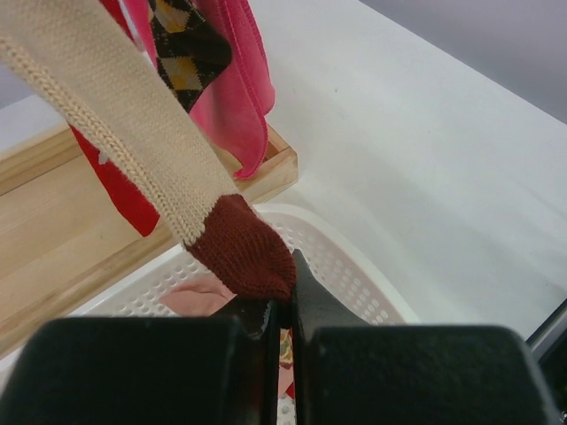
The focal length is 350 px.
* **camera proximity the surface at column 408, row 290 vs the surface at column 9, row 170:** The surface at column 408, row 290
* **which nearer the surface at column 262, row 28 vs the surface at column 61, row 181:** The surface at column 61, row 181
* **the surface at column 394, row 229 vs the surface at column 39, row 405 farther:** The surface at column 394, row 229
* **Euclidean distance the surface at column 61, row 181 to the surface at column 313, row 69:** 40.2cm
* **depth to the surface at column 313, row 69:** 55.5cm
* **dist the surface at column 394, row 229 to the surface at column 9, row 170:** 48.3cm
